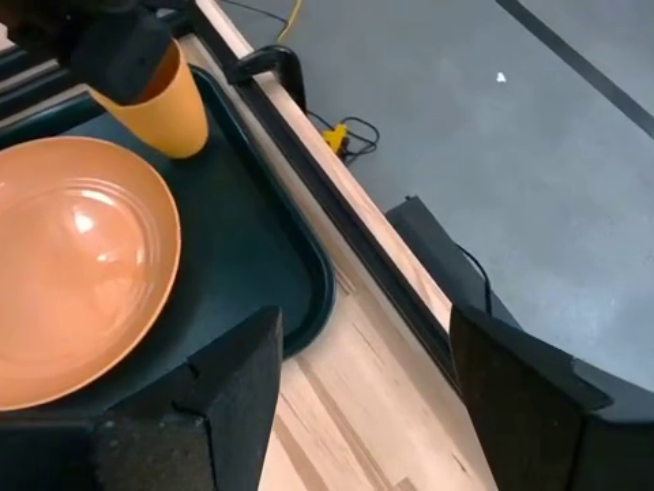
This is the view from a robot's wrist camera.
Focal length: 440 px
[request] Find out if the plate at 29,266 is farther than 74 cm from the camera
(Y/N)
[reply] N
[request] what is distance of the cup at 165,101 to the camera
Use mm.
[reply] Roughly 360 mm.
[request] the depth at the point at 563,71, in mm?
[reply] Its depth is about 1573 mm.
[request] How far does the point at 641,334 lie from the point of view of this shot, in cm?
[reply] About 119.8 cm from the camera.
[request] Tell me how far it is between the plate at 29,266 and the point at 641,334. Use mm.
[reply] Around 1407 mm, point to point.
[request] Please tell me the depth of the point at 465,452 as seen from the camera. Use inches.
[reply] I'd say 13.5 in.
